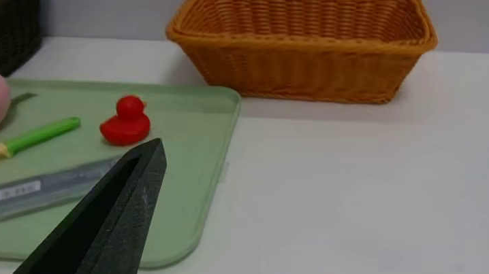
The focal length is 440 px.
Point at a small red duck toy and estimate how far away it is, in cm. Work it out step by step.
Position in the image: (125, 128)
Endpoints: (113, 144), (144, 102)
Size in the image = √((144 - 113)² + (144 - 102)²) = 52 px
Physical size ≈ 5.1 cm
Distance = focal length × physical size / size in the image = 440 × 5.1 / 52 = 43.2 cm
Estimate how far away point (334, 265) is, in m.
0.336
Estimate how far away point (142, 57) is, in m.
0.614
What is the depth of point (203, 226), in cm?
36.0
